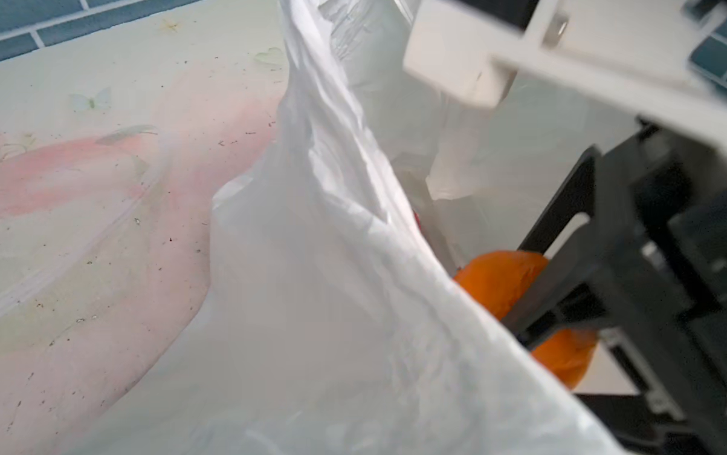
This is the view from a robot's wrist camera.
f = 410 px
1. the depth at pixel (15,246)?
around 34.3 centimetres
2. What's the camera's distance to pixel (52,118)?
around 42.6 centimetres
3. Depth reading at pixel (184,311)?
around 31.9 centimetres
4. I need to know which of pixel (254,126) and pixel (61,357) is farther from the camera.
pixel (254,126)
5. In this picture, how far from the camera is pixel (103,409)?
around 27.7 centimetres
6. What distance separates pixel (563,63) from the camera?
around 8.9 centimetres
